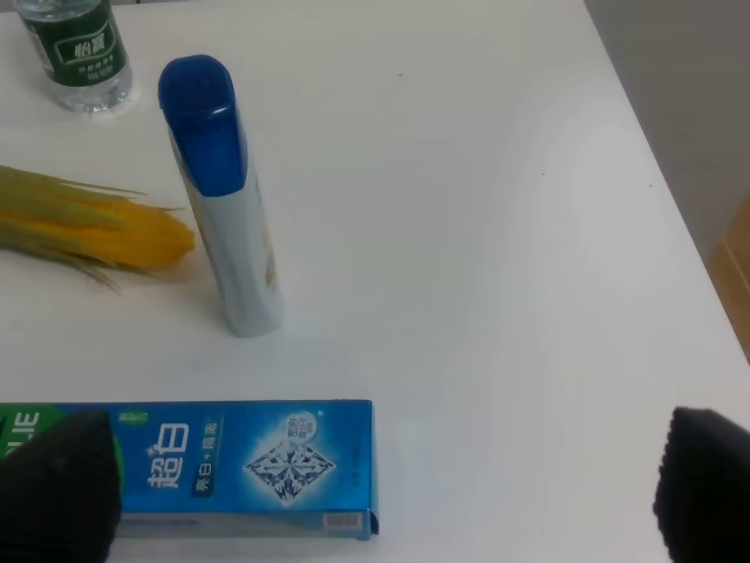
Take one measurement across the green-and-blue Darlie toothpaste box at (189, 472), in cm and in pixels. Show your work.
Physical size ≈ 5.9 cm
Edge pixels: (189, 401), (189, 523)
Size in the image = 523 - 401 = 122 px
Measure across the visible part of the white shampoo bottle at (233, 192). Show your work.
Physical size ≈ 3.2 cm
Edge pixels: (191, 204), (258, 186)
Size in the image = sqrt((258 - 191)^2 + (204 - 186)^2) = 69 px
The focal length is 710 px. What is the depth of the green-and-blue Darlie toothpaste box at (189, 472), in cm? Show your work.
Depth = focal length * physical size / size in the image = 710 * 5.9 / 122 = 34.3 cm
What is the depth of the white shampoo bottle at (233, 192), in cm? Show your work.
Depth = focal length * physical size / size in the image = 710 * 3.2 / 69 = 32.9 cm
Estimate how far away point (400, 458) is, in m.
0.393
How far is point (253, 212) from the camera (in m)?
0.348
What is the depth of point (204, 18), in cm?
63.8
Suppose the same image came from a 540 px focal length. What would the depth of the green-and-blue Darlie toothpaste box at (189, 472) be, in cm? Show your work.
Depth = focal length * physical size / size in the image = 540 * 5.9 / 122 = 26.1 cm
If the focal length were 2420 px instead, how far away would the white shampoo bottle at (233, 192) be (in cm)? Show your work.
Depth = focal length * physical size / size in the image = 2420 * 3.2 / 69 = 112.2 cm
